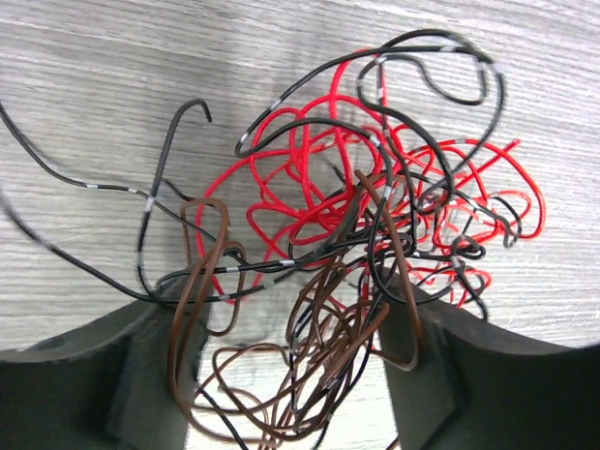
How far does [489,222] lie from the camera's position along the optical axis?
0.184 m

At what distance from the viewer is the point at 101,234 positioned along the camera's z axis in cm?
14.0

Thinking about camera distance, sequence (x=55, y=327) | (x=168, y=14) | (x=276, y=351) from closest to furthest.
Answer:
(x=168, y=14)
(x=55, y=327)
(x=276, y=351)

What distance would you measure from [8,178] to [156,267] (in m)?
0.057

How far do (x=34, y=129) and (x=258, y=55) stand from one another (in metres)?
0.078

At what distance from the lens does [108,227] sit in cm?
14.0

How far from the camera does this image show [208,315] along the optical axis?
0.156 m

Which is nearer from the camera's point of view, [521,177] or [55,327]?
[55,327]

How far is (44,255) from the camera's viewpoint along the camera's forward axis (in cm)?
13.7

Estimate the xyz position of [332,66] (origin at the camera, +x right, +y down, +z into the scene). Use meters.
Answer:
(0.012, -0.058, 0.138)

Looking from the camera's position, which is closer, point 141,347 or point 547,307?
point 141,347

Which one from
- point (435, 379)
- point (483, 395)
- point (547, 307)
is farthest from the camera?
point (547, 307)

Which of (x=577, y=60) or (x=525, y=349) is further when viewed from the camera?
(x=577, y=60)

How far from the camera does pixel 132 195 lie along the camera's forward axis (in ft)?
0.452

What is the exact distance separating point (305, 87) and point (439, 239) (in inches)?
3.72

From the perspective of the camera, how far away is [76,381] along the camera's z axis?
6.2 centimetres

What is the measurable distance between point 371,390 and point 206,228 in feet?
0.428

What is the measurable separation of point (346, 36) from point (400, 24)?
2.2cm

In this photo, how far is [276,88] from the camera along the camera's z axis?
138mm

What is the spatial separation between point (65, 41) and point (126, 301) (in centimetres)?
9.4

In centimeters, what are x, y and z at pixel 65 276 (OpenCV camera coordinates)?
(-8.9, 1.9, 14.2)

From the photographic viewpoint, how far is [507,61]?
0.519ft

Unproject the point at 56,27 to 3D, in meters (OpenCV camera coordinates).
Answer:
(-0.074, -0.060, 0.115)
